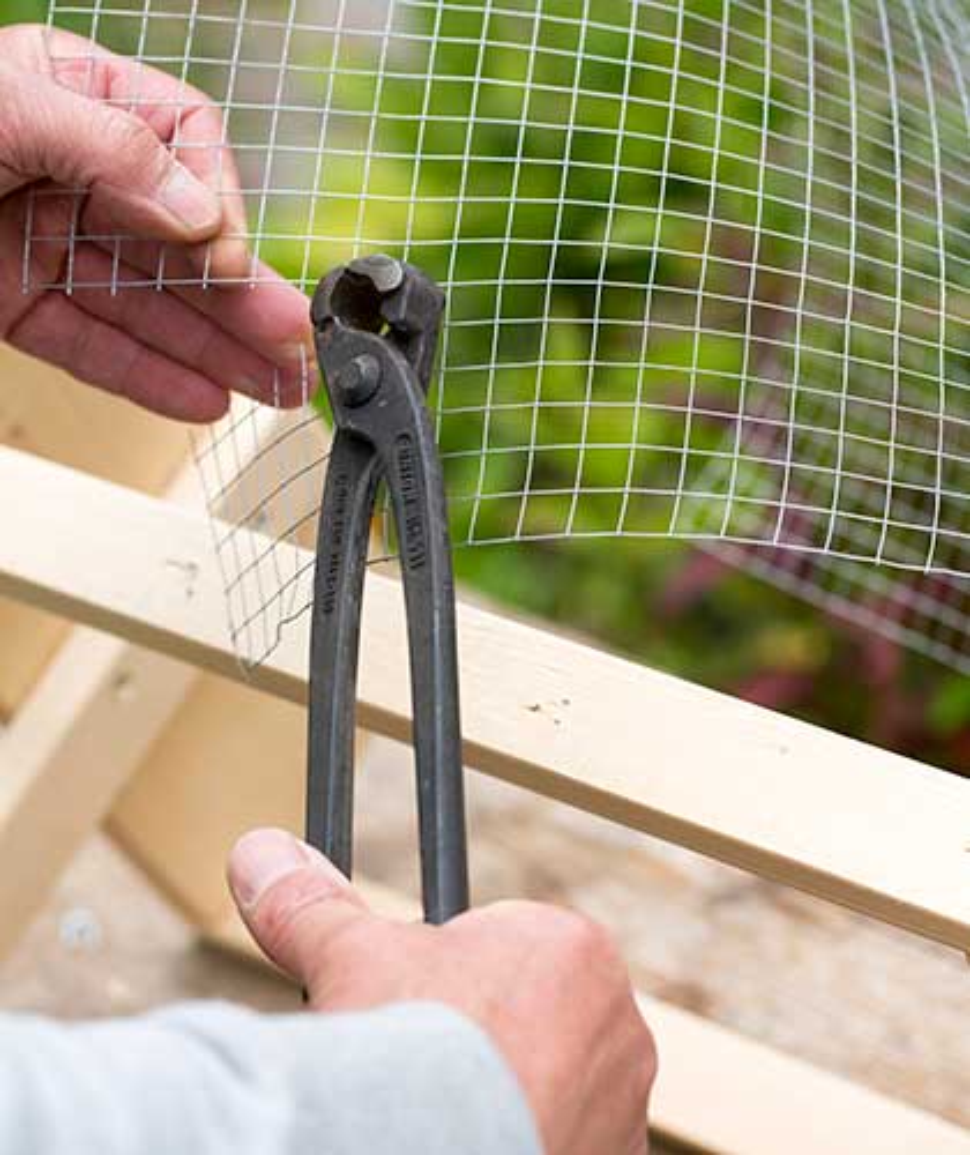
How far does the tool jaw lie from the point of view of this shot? 0.802 metres
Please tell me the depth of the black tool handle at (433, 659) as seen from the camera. 0.745 metres
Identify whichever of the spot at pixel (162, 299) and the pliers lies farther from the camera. the spot at pixel (162, 299)
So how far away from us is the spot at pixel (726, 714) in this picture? 0.845 metres
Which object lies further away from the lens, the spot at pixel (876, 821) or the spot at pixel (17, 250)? the spot at pixel (17, 250)
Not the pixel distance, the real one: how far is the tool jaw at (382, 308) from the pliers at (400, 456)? 0.049 metres
